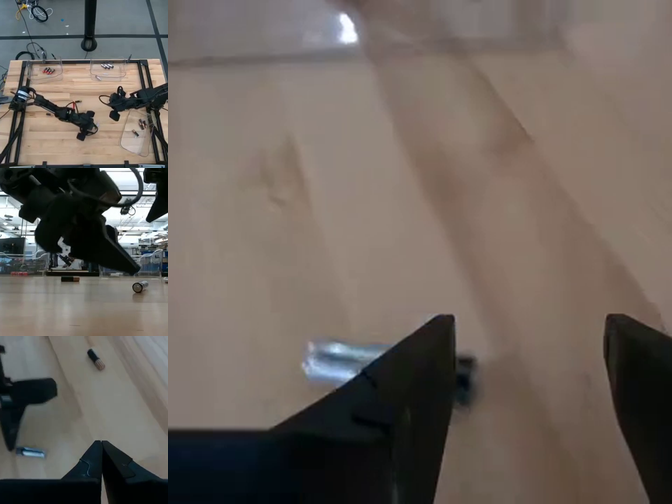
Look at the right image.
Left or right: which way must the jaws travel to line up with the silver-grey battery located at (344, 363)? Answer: Left.
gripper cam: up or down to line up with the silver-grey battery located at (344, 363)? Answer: Down.
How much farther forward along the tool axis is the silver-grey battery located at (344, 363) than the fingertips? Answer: 1.9 centimetres.
